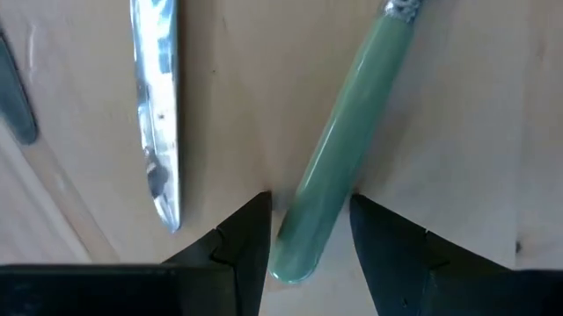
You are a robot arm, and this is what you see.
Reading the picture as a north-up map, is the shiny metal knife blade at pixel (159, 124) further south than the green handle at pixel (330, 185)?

No

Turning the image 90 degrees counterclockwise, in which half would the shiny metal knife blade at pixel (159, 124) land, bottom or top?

Bottom

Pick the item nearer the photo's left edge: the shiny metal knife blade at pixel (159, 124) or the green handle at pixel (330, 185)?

The shiny metal knife blade

